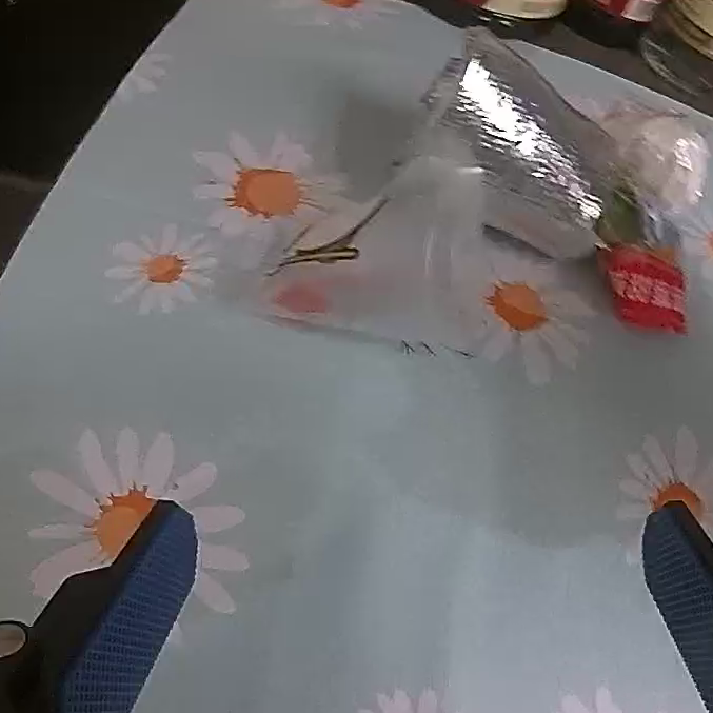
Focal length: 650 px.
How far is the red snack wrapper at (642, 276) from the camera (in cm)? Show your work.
True size: about 3.3 cm
Endpoints: (642, 245), (642, 328)
Size in the image = 328 - 245 = 83 px
Depth = focal length * true size / size in the image = 650 * 3.3 / 83 = 25.8 cm
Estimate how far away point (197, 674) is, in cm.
15.5
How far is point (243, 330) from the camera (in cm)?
21.1
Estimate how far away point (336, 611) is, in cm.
17.5
